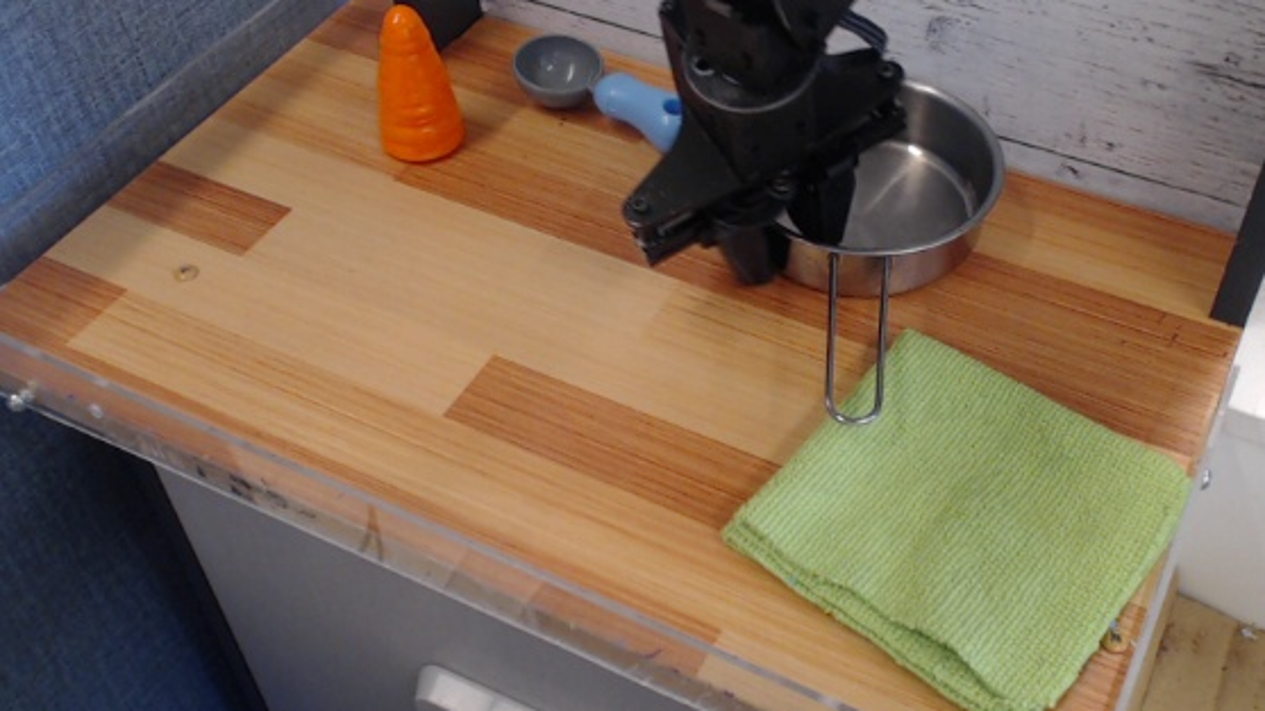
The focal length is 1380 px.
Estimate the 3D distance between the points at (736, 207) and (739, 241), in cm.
1.3
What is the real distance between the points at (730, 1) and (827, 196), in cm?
10.9
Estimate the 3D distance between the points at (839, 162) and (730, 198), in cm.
3.8
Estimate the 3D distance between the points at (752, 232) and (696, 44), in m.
0.081
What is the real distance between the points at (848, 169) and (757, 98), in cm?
7.0
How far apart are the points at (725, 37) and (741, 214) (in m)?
0.080
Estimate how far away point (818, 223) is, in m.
0.492
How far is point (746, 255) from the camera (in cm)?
46.6
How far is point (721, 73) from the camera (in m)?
0.402
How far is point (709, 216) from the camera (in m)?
0.449
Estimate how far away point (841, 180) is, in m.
0.461
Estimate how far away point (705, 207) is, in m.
0.448
